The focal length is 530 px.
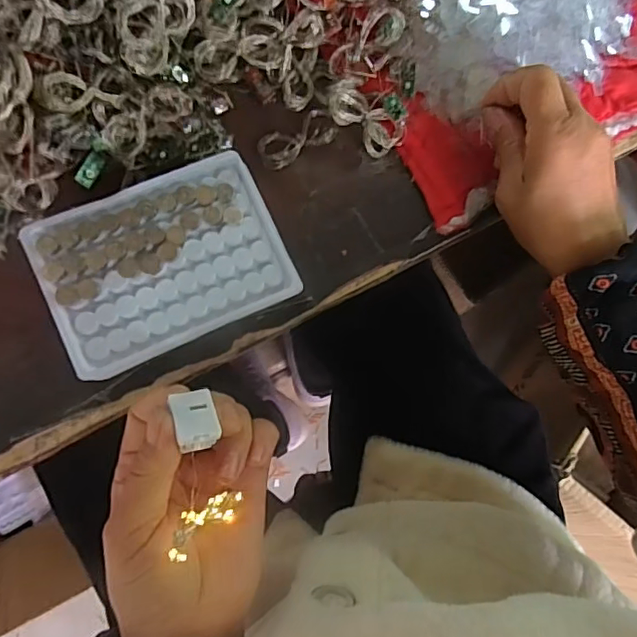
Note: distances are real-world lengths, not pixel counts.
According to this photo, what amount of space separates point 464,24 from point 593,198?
15.8 cm

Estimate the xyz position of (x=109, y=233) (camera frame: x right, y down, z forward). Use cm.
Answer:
(-11.7, -4.9, 32.5)

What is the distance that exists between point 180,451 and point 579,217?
9.49 inches

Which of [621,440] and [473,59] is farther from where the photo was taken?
[473,59]

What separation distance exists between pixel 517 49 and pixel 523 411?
11.62 inches

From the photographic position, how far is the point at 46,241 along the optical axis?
323 mm

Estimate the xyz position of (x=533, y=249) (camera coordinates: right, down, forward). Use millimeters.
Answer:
(131, -42, 302)

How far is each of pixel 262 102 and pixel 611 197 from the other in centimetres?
22.6

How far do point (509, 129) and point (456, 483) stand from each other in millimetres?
265

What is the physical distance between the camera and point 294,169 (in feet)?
1.159

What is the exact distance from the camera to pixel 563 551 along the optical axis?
36.7 centimetres

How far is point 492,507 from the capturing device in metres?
0.392

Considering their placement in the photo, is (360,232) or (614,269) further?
(360,232)

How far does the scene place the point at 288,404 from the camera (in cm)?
90.5

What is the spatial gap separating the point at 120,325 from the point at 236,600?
162mm

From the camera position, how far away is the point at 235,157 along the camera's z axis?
0.329 metres

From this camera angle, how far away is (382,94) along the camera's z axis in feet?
1.121

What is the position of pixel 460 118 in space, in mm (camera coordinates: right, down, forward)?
(99, -138, 352)

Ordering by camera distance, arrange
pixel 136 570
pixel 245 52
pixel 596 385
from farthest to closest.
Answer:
pixel 245 52
pixel 596 385
pixel 136 570

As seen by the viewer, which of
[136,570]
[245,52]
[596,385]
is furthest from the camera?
[245,52]

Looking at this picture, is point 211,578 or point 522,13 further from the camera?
point 522,13

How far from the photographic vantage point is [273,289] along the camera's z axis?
322 mm

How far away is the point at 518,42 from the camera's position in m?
0.341
